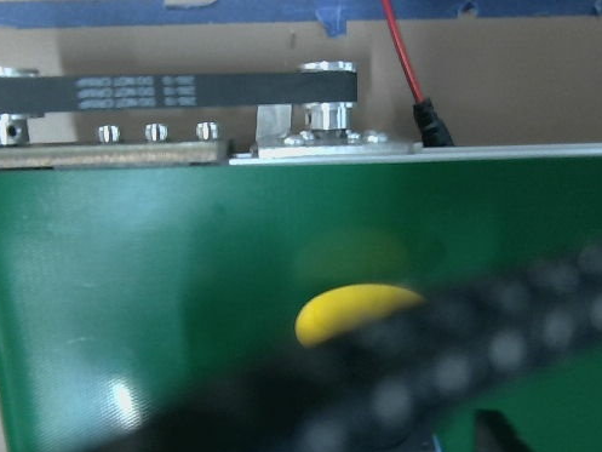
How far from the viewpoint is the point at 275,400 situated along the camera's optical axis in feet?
0.419

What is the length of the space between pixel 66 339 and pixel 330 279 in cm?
8.2

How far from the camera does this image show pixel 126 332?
17.0 centimetres

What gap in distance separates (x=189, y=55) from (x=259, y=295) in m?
0.106

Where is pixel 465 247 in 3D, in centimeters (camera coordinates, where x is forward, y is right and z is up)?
(16.5, 4.8, -0.6)

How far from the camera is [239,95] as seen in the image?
173 mm

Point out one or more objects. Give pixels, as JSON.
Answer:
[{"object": "blurry cable", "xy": [391, 378]}]

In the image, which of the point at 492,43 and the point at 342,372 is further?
the point at 492,43

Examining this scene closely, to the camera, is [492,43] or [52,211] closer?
[52,211]

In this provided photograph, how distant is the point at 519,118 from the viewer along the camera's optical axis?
0.745 ft

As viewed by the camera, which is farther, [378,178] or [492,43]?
[492,43]

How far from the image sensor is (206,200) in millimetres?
160

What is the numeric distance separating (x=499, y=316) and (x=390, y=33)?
126 mm

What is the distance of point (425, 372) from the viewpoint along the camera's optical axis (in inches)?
5.19

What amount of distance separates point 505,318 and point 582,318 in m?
0.021

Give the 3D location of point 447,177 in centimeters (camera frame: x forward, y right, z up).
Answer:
(16.0, 4.2, 1.4)

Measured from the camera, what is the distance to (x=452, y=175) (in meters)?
0.160

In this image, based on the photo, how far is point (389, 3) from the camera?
8.47 inches
